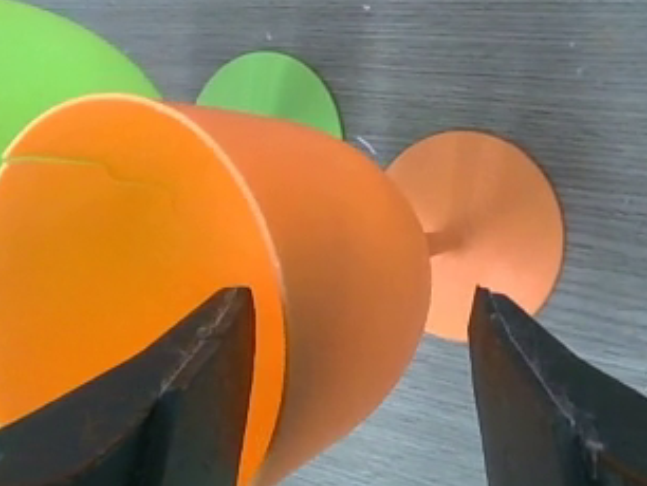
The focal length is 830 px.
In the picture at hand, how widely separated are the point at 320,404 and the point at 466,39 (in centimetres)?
17.5

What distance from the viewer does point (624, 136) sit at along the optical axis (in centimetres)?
25.9

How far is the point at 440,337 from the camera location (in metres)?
0.30

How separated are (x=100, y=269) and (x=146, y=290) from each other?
1.4 centimetres

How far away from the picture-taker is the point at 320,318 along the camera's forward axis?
143mm

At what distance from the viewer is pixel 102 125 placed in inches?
6.55

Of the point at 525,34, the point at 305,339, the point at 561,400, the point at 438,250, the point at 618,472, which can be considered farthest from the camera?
the point at 438,250

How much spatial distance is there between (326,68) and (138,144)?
0.488 feet

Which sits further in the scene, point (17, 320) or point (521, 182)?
point (521, 182)

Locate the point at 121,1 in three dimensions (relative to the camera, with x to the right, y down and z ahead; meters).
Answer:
(-0.089, -0.107, 0.367)

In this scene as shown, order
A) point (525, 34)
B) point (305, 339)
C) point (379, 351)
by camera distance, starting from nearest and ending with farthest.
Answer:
point (305, 339) → point (379, 351) → point (525, 34)

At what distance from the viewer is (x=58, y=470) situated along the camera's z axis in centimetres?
7.2

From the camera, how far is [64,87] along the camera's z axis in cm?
20.2

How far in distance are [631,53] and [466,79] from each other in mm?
56

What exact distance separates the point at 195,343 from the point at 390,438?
0.22m

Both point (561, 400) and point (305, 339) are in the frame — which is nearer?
point (561, 400)

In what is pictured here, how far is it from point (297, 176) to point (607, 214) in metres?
0.15

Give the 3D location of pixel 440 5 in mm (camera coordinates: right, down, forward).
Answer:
(41, -84, 287)

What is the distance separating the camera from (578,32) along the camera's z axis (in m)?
0.26

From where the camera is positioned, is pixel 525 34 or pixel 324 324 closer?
pixel 324 324

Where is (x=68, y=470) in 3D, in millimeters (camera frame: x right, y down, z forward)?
(-21, 19, 70)

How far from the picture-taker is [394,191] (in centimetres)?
18.6

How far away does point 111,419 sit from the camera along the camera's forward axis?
0.291 feet
